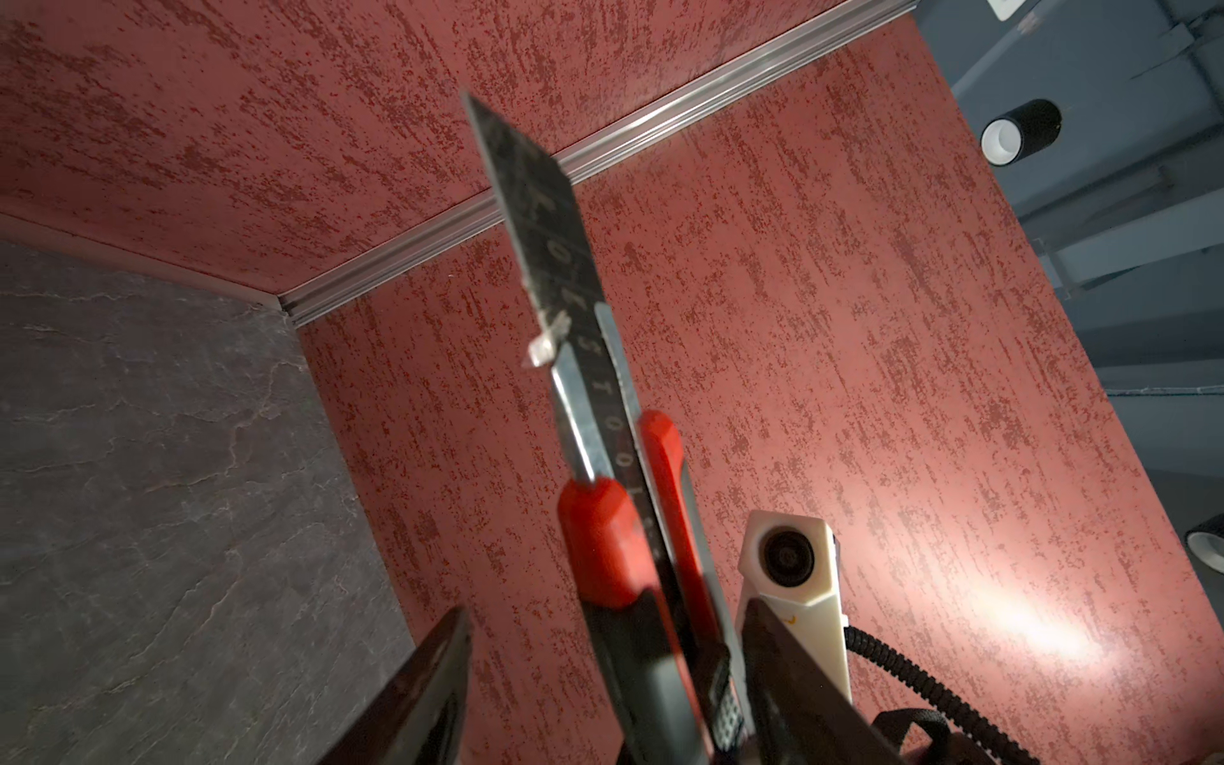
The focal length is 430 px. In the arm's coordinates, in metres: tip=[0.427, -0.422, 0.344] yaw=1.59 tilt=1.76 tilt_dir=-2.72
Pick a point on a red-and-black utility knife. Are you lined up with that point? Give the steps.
Red-and-black utility knife: at (600, 536)
Where the gripper would land, going straight down: (603, 628)
Offset right in the image ≈ -0.027 m
Offset up in the image ≈ -0.028 m, ignoring height (the point only appears above the landing spot because of the viewpoint)
Image right, in the arm's axes = (cos(yaw), sin(yaw)) = (cos(1.59), sin(1.59)) = (-0.019, 1.000)
Image up, in the arm's axes = (-sin(yaw), cos(yaw)) = (-1.000, -0.019)
Move = offset right * image right + offset up * image up = -0.027 * (-0.019, 1.000) + (-0.028) * (-1.000, -0.019) = (0.029, -0.026) m
New position = tip + move = (0.427, -0.422) + (0.029, -0.026) = (0.456, -0.448) m
Length of the move = sqrt(0.029^2 + (-0.026)^2) = 0.039 m
Lined up (within 0.02 m)? 0.039 >= 0.02, so no
